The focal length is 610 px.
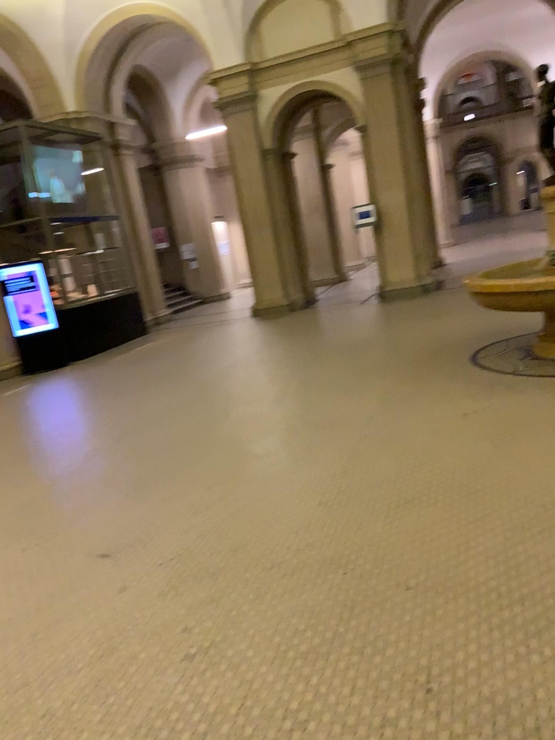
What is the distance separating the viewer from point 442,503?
3135 millimetres

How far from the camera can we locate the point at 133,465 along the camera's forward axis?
4.54 meters

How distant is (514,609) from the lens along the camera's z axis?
2215 mm

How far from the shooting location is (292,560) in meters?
2.83

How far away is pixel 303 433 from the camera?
461 cm

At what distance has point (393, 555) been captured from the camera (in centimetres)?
273

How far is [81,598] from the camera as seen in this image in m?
2.83

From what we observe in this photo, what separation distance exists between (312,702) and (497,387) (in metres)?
3.41

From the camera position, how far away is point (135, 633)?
8.16 feet

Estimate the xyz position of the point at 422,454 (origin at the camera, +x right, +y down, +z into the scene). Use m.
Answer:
(0.91, 0.57, 3.83)

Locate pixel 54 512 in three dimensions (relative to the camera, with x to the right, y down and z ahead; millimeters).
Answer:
(-1411, 955, 3914)

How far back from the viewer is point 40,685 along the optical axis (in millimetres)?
2275

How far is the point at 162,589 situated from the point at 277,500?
0.95 m

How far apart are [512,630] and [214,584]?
1259 millimetres

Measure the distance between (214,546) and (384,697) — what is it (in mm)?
1338

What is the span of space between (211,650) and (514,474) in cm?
190

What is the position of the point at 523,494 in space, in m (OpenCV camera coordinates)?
(1.24, 0.66, 3.08)
